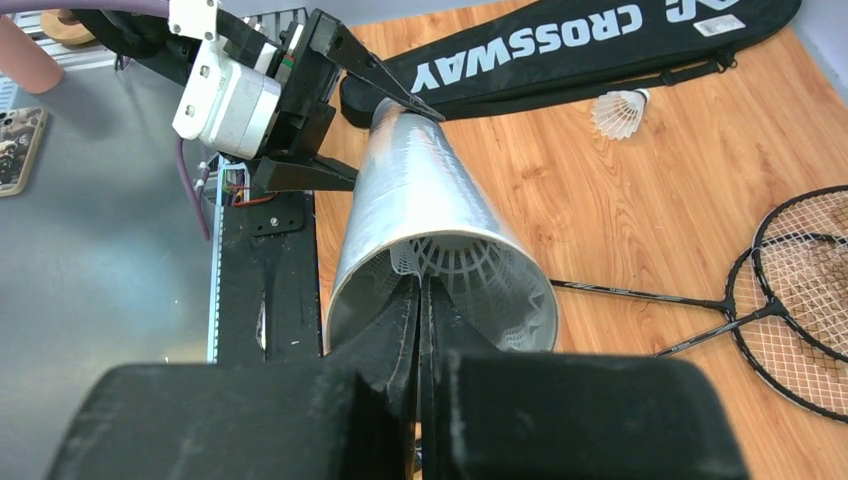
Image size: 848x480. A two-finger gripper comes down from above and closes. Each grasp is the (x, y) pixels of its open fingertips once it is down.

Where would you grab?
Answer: [[586, 109], [652, 108]]

